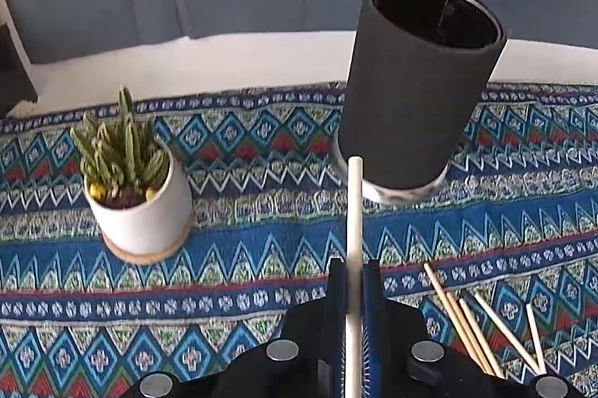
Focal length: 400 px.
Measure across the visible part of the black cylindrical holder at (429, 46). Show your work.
Real size ≈ 9.7 cm
Edge pixels: (350, 66), (468, 118)
Size in the image = √((468 − 350)² + (118 − 66)²) = 129 px
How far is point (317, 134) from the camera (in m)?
0.39
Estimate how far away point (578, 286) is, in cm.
32.9
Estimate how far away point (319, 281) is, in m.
0.30
